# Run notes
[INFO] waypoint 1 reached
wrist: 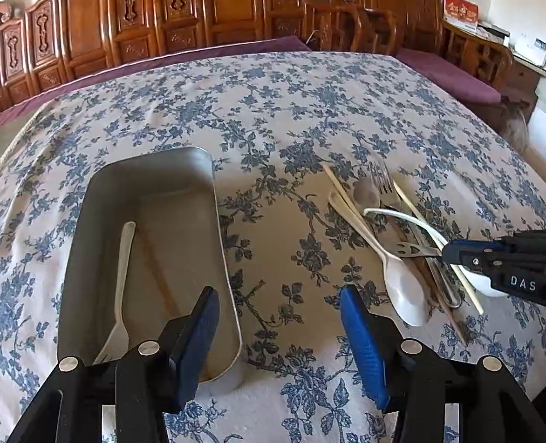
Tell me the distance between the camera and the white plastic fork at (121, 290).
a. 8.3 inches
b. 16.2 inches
a. 8.3 inches

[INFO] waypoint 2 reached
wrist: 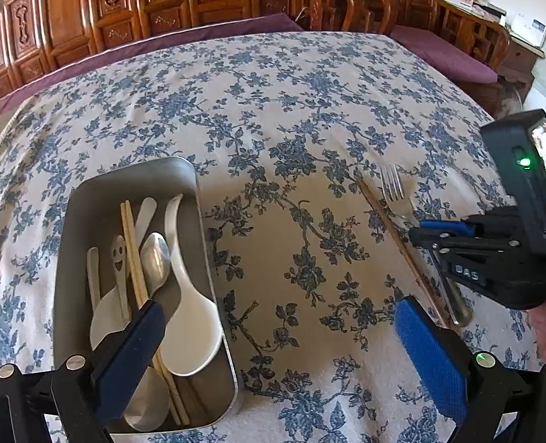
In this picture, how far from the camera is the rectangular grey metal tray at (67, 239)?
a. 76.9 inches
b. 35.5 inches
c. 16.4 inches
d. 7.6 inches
d. 7.6 inches

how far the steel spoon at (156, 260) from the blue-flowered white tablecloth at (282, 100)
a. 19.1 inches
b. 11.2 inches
b. 11.2 inches

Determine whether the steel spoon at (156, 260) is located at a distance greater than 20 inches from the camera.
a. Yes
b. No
b. No

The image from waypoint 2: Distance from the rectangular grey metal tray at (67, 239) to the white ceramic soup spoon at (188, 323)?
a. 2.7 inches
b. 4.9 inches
b. 4.9 inches

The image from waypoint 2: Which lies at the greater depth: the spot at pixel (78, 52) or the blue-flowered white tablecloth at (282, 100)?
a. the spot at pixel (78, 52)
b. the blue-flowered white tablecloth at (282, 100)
a. the spot at pixel (78, 52)

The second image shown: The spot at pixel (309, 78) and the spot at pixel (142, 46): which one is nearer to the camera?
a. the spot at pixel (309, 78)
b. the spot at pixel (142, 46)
a. the spot at pixel (309, 78)

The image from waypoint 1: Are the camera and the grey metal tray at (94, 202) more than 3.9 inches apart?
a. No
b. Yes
b. Yes

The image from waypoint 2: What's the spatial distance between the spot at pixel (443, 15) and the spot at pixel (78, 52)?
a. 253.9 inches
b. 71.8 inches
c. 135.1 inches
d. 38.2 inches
b. 71.8 inches

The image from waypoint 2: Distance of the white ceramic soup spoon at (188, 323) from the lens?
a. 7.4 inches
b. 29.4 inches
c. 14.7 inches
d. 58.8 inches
a. 7.4 inches

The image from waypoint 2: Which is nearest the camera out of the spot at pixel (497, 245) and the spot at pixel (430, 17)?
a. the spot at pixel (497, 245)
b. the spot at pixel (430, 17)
a. the spot at pixel (497, 245)

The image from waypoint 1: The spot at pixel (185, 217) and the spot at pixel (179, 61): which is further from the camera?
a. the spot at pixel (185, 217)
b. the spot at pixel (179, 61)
b. the spot at pixel (179, 61)

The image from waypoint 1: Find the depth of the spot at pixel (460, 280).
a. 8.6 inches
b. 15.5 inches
a. 8.6 inches

